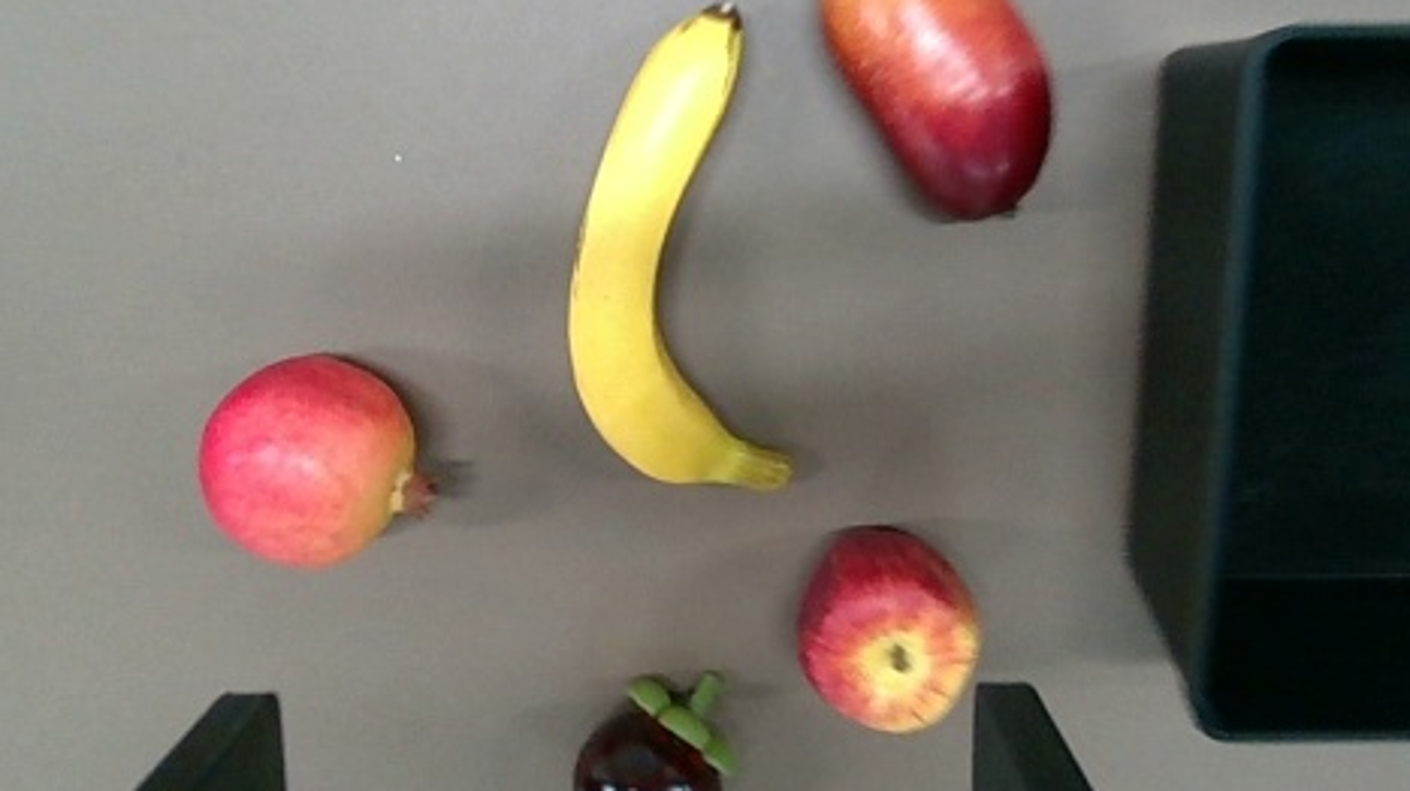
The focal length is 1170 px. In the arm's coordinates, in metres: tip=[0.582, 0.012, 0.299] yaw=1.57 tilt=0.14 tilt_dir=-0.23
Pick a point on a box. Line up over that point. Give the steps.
Box: at (1402, 484)
Spot straight below the gripper: (708, 254)
Gap right in the picture ≈ 0.287 m
Gap up in the picture ≈ -0.103 m
Picture right, in the arm's axes = (cos(yaw), sin(yaw)) = (cos(1.57), sin(1.57)) = (0.001, 1.000)
Picture up, in the arm's axes = (-sin(yaw), cos(yaw)) = (-1.000, 0.001)
Move = gap right * picture right + gap up * picture up = 0.287 * (0.001, 1.000) + (-0.103) * (-1.000, 0.001) = (0.103, 0.287) m
New position = tip + move = (0.582, 0.012) + (0.103, 0.287) = (0.685, 0.299) m
Length of the move = sqrt(0.103^2 + 0.287^2) = 0.305 m
Lined up before the move (within 0.02 m)? 0.305 >= 0.02, so no
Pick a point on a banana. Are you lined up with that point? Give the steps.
Banana: at (644, 409)
Spot straight below the gripper: (708, 254)
Gap right in the picture ≈ -0.025 m
Gap up in the picture ≈ -0.053 m
Picture right, in the arm's axes = (cos(yaw), sin(yaw)) = (cos(1.57), sin(1.57)) = (0.001, 1.000)
Picture up, in the arm's axes = (-sin(yaw), cos(yaw)) = (-1.000, 0.001)
Move = gap right * picture right + gap up * picture up = -0.025 * (0.001, 1.000) + (-0.053) * (-1.000, 0.001) = (0.053, -0.025) m
New position = tip + move = (0.582, 0.012) + (0.053, -0.025) = (0.635, -0.013) m
Length of the move = sqrt(0.053^2 + (-0.025)^2) = 0.059 m
Lined up (within 0.02 m)? 0.059 >= 0.02, so no
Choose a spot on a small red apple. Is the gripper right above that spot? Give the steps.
Small red apple: at (886, 635)
Spot straight below the gripper: (708, 254)
Gap right in the picture ≈ 0.065 m
Gap up in the picture ≈ -0.133 m
Picture right, in the arm's axes = (cos(yaw), sin(yaw)) = (cos(1.57), sin(1.57)) = (0.001, 1.000)
Picture up, in the arm's axes = (-sin(yaw), cos(yaw)) = (-1.000, 0.001)
Move = gap right * picture right + gap up * picture up = 0.065 * (0.001, 1.000) + (-0.133) * (-1.000, 0.001) = (0.133, 0.065) m
New position = tip + move = (0.582, 0.012) + (0.133, 0.065) = (0.715, 0.077) m
Length of the move = sqrt(0.133^2 + 0.065^2) = 0.148 m
Lined up (within 0.02 m)? 0.148 >= 0.02, so no
